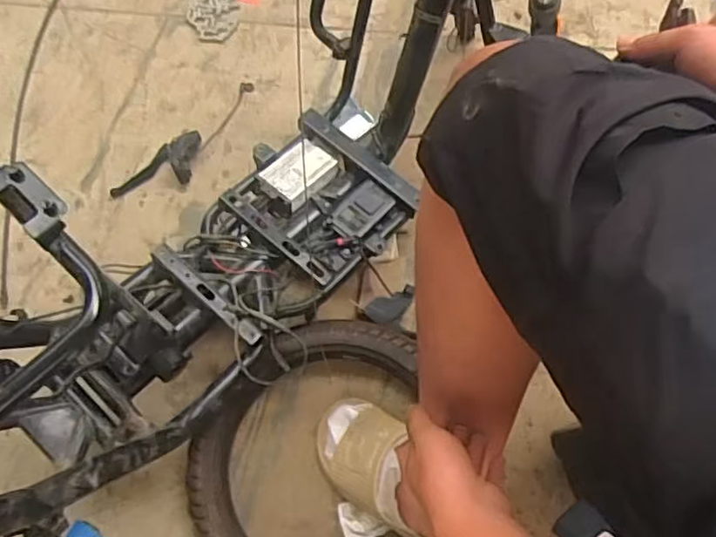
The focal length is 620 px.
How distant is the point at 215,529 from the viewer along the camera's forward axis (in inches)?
29.12

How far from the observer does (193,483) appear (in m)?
0.760

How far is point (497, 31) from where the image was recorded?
2.319 feet

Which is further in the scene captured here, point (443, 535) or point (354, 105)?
point (354, 105)

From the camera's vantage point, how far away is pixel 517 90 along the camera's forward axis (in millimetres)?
406

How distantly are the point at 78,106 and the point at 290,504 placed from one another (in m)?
0.742

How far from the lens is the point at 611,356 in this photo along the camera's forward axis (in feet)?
1.084

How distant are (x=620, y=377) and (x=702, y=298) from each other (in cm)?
5.6

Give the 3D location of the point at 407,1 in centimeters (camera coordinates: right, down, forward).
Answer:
(9.1, -49.4, 114.8)

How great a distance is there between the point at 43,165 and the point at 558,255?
3.116 ft

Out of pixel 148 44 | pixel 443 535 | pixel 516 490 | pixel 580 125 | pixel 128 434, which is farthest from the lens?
pixel 148 44

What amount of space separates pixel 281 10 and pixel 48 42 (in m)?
0.425

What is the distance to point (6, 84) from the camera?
1.079 meters

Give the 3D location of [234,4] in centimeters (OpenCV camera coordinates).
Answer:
(-22.6, -48.3, 113.7)

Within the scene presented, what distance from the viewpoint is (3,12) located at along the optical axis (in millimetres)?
1144

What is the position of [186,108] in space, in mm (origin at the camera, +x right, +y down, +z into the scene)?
(-292, -273, 1059)

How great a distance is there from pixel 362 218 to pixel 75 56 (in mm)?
643

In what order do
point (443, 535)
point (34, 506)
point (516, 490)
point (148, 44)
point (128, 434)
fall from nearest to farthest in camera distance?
point (443, 535), point (34, 506), point (128, 434), point (516, 490), point (148, 44)

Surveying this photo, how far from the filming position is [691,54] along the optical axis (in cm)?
46.7

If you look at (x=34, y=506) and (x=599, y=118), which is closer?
(x=599, y=118)

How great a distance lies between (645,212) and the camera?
34.8 cm

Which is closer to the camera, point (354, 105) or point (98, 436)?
point (98, 436)

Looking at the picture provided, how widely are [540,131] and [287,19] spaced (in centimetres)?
85.4
